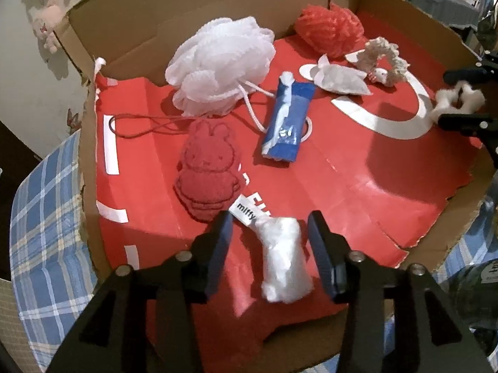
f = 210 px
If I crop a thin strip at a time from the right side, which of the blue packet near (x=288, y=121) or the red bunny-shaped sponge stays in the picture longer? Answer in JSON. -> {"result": "the red bunny-shaped sponge"}
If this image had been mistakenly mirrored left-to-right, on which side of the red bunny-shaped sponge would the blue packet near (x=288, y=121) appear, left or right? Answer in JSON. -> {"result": "left"}
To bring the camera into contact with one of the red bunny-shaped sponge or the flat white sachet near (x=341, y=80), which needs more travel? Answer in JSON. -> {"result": "the flat white sachet"}
